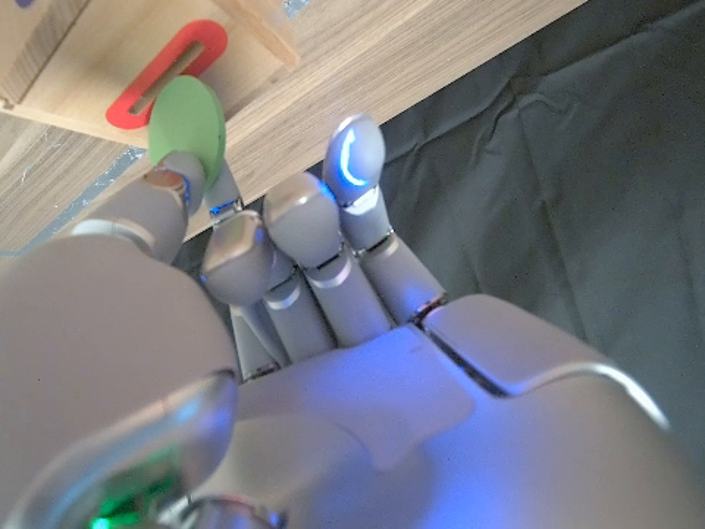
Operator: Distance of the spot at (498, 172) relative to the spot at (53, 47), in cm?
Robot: approximately 45.9 centimetres
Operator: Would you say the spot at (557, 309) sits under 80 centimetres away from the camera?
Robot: yes
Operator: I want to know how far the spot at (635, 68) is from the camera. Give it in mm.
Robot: approximately 407 millimetres
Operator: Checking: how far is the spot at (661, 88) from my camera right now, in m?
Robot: approximately 0.401 metres
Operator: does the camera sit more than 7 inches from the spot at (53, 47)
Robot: no
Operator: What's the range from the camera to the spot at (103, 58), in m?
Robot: approximately 0.107 metres
